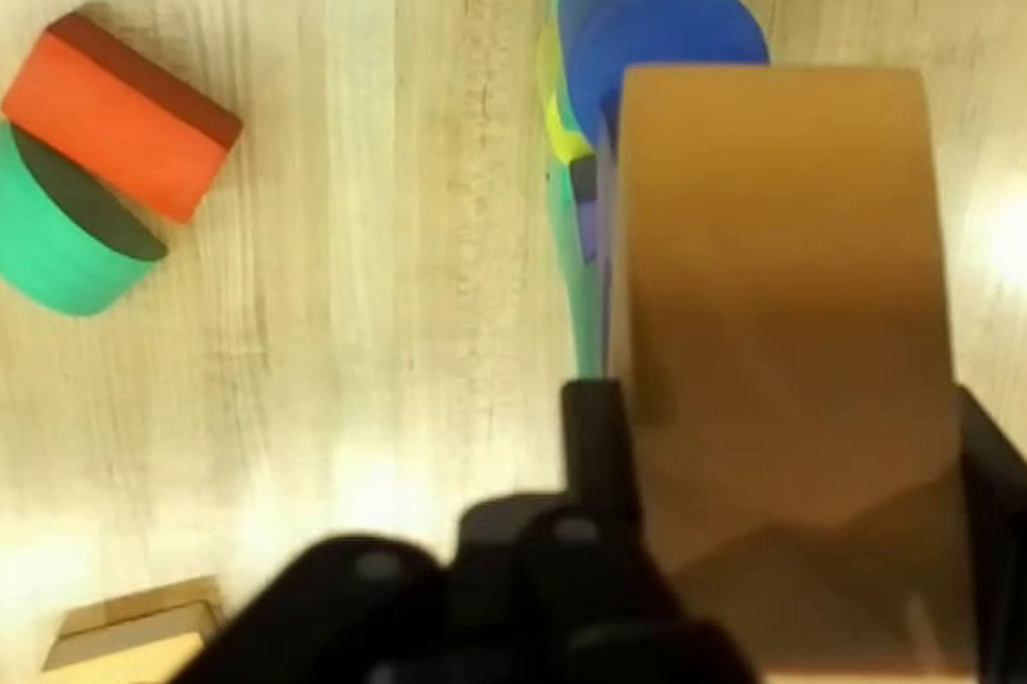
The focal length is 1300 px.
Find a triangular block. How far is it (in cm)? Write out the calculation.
Position in the image: (794, 343)
Opposite edges: (618, 393), (956, 380)
Apparent span = √((956 − 618)² + (393 − 380)²) = 338 px
Physical span ≈ 4.0 cm
Depth = focal length × physical span ÷ apparent span = 1300 × 4.0 ÷ 338 = 15.4 cm
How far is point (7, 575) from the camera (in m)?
0.586
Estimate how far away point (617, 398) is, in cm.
15.7
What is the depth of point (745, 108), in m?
0.170
